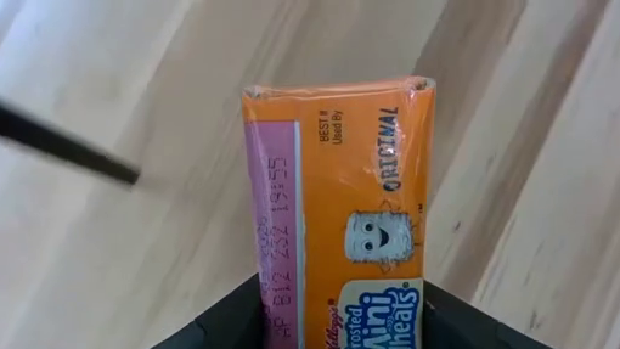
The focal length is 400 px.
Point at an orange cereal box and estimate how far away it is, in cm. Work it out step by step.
Pixel: (339, 138)
Opposite edges: (256, 245), (424, 235)
Apparent size = √((424 - 256)² + (245 - 235)²) = 168 px
True size ≈ 3.5 cm
Distance from the camera = focal length × true size / apparent size = 400 × 3.5 / 168 = 8.3 cm
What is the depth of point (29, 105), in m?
0.225
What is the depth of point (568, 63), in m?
0.233
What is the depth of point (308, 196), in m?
0.080
